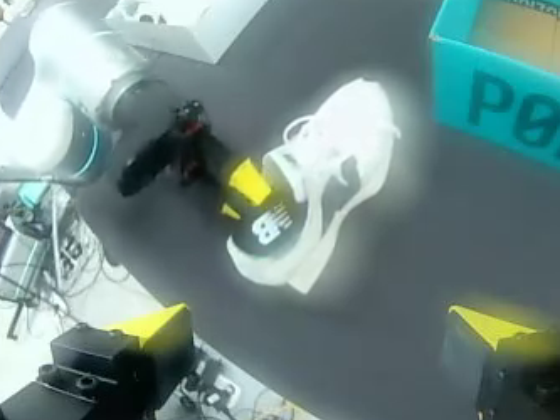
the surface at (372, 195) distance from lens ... 422 mm
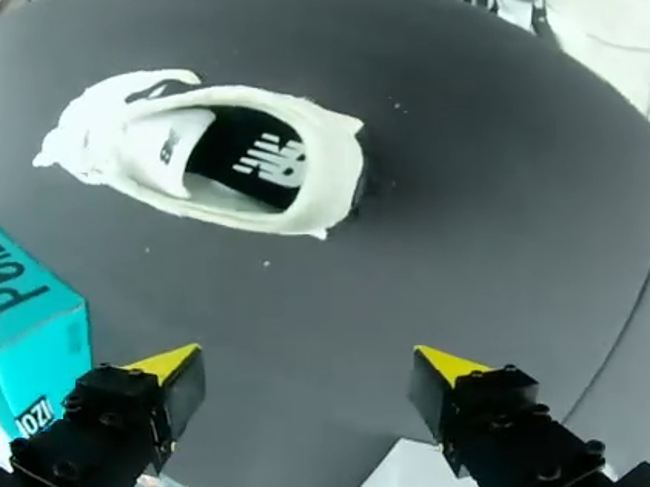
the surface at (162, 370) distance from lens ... 80 mm
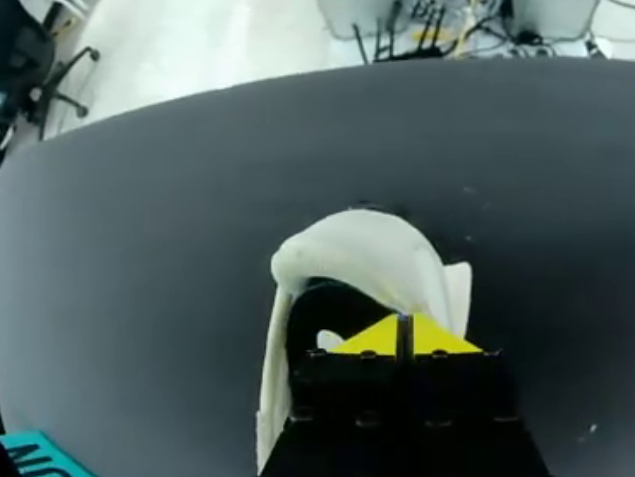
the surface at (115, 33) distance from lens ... 1650 mm
